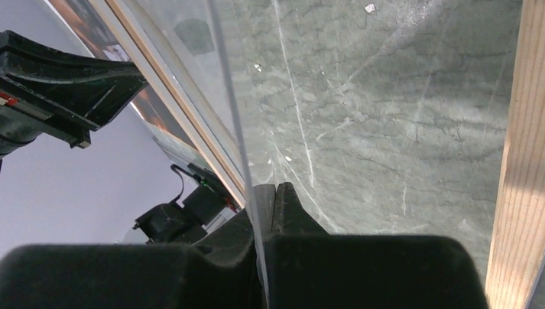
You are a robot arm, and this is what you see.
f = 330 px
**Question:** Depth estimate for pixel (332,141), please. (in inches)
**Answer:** About 7.9 in.

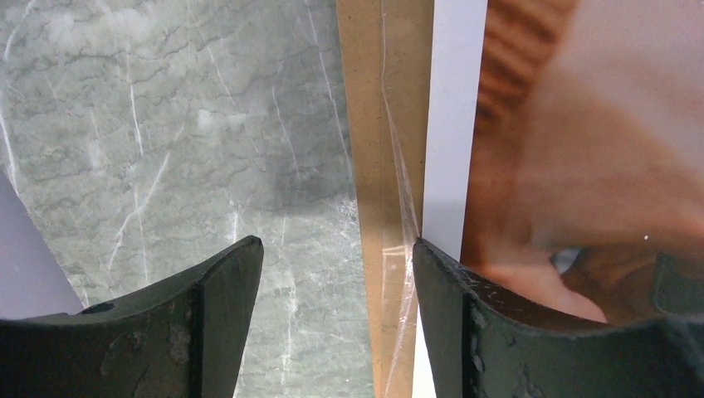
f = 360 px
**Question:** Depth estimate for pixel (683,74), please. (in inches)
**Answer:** About 4.2 in.

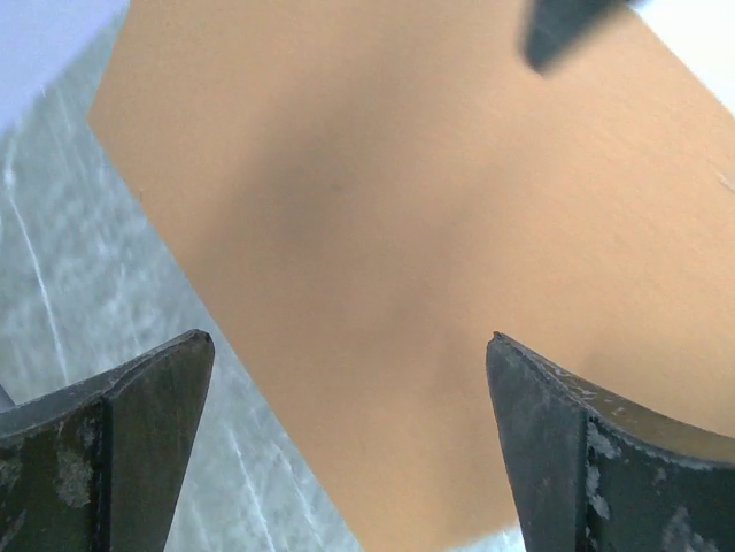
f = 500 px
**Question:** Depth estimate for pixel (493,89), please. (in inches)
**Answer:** About 8.6 in.

